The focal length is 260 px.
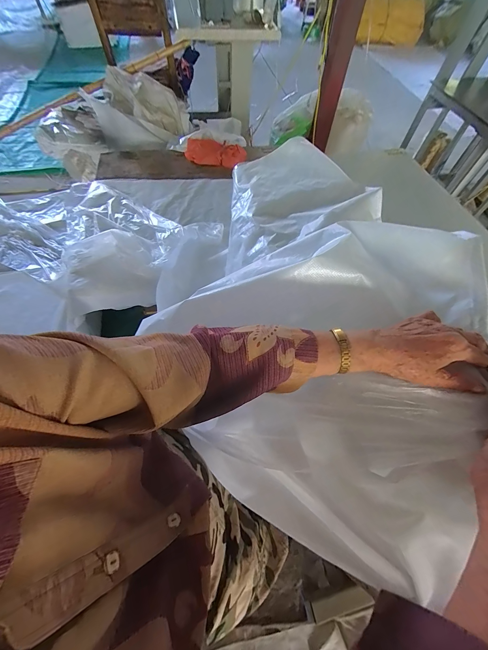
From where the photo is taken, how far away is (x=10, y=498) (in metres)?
0.17

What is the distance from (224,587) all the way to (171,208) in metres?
1.10

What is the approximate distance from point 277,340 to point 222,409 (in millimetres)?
100

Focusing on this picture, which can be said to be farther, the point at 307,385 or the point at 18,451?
the point at 307,385

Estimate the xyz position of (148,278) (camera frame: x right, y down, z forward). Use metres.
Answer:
(-0.305, -0.149, 0.835)

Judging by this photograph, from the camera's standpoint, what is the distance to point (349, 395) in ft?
1.10

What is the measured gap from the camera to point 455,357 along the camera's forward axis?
285 millimetres

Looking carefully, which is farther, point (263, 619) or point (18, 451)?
point (263, 619)

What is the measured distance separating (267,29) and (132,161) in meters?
1.01

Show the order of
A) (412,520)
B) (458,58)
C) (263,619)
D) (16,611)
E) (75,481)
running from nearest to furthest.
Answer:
(16,611) → (75,481) → (412,520) → (263,619) → (458,58)

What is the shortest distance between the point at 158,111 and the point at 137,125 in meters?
0.14

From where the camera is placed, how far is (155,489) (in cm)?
29.1

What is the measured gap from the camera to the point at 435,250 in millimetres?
382

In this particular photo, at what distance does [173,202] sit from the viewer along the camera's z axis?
103.6 cm

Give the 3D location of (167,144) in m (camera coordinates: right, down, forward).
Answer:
(-0.364, -0.865, 1.253)

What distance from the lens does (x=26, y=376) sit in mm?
191

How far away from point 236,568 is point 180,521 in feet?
0.86

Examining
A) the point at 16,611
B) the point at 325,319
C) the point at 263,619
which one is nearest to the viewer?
the point at 16,611

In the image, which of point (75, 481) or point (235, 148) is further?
point (235, 148)

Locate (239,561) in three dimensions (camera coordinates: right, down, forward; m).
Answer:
(-0.008, 0.409, 0.451)

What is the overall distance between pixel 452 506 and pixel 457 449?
64 millimetres

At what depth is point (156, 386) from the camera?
240mm

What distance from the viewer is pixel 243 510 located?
1.764 feet
